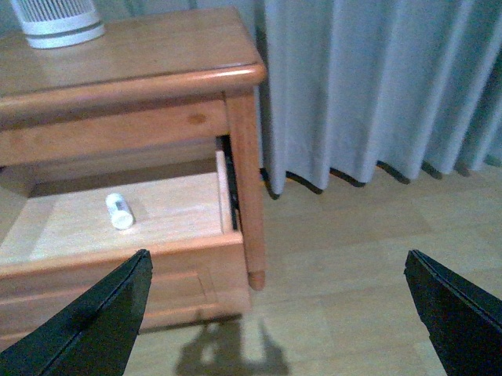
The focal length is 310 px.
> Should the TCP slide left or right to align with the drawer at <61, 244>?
left
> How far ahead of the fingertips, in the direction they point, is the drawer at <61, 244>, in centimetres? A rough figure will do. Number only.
26
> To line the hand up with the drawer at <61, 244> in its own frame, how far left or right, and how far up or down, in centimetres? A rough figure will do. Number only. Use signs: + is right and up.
(-28, -21)
